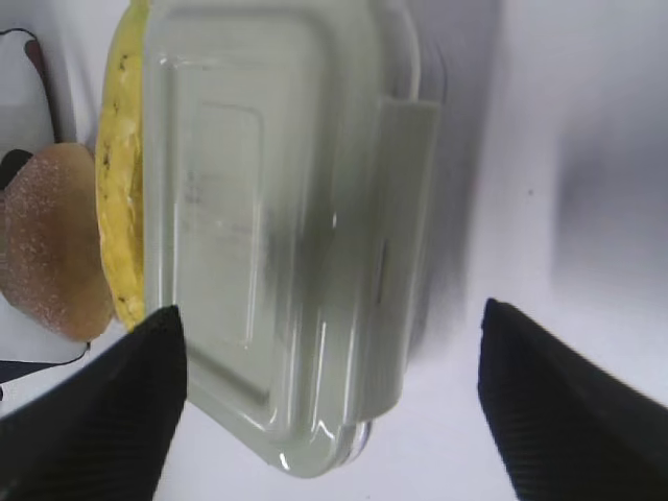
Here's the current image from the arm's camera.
Prompt: Give the banana's location relative to the fingertip point as (x, y, z) in mm; axes follow the camera with x right, y down, z forward.
Response: [-99, -46, 119]

Prompt: Determine where the bread lies with respect to the gripper's fingertips, reporting x, y, z in mm with camera axes x right, y down, z forward.
Response: [-153, -15, 155]

